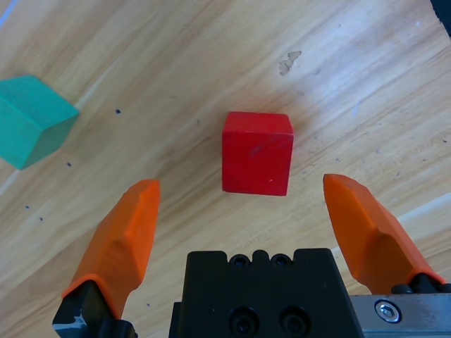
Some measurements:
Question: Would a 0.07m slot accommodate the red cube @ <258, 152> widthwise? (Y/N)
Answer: Y

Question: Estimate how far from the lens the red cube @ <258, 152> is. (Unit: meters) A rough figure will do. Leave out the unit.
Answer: 0.16

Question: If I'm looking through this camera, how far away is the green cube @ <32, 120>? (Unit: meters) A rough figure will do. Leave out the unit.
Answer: 0.17

